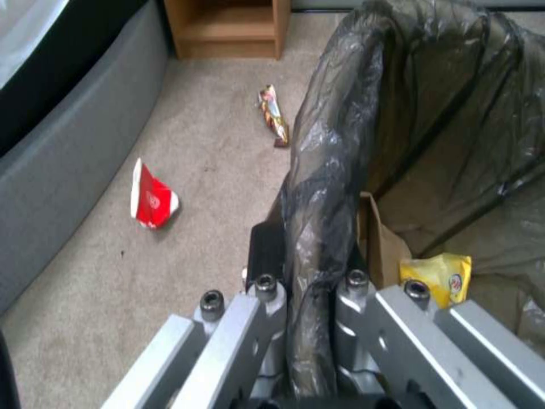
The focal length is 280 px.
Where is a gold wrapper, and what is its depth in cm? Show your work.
Position in the image: (269, 107)
Opposite edges: (264, 89), (284, 147)
Span in the image = √((284 − 264)² + (147 − 89)²) = 61 px
Real span ≈ 18.0 cm
Depth = focal length × real span / span in the image = 280 × 18.0 / 61 = 82.6 cm
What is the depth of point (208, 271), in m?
0.597
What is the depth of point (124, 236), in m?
0.655
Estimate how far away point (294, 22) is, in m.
1.147
